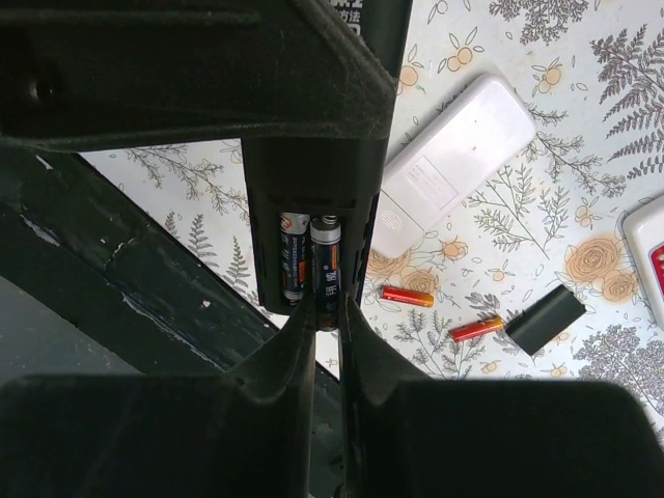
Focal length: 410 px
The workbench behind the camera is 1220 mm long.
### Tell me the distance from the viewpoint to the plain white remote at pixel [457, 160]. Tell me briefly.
Its depth is about 0.264m.

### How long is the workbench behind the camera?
The workbench behind the camera is 1220 mm long.

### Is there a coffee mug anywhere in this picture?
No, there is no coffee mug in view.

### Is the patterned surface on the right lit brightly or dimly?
Brightly lit

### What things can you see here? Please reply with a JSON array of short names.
["black device with open battery compartment", "batteries", "white handheld device", "small black cover", "white object with a red area", "floral-patterned surface", "black gripper"]

